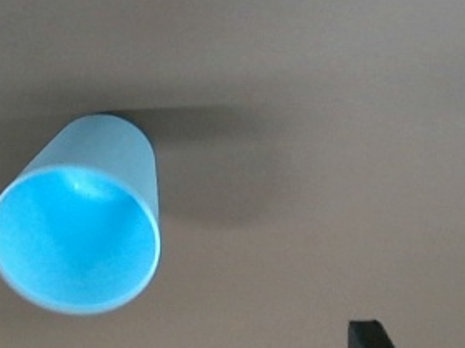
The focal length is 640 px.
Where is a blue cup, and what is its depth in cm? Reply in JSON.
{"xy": [75, 236], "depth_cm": 34.2}
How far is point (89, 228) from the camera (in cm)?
35.1
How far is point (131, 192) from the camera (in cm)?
27.3
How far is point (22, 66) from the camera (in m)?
0.344
